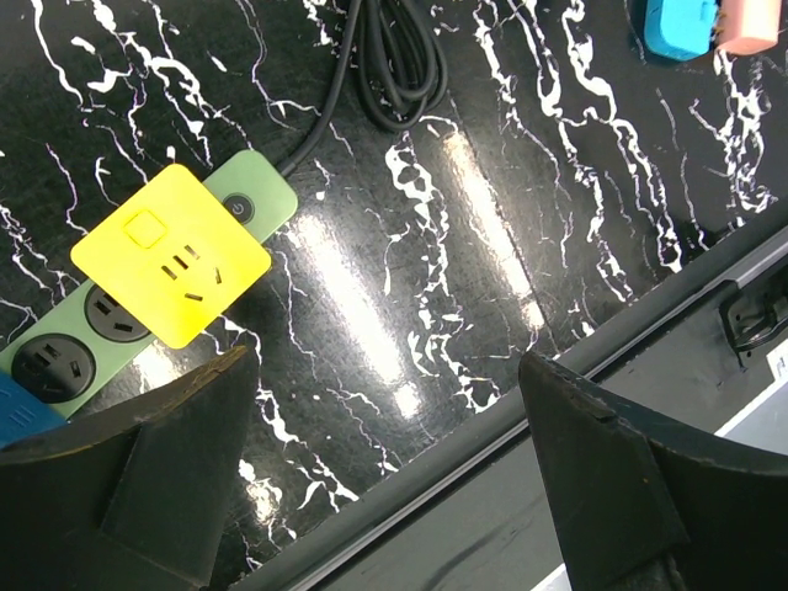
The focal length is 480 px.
<question>Which way sideways should the green power strip at (x=250, y=187) move so that it sits halfway across the photo horizontally?</question>
<answer>right</answer>
<question>Hey, can you tell me if the yellow socket cube at (x=170, y=255) is narrower than 3 centimetres? Answer yes or no.</question>
<answer>no</answer>
<question>Move the yellow socket cube at (x=170, y=255), not the camera: which way, horizontally, gets it centred in the image?</question>
<answer>right</answer>
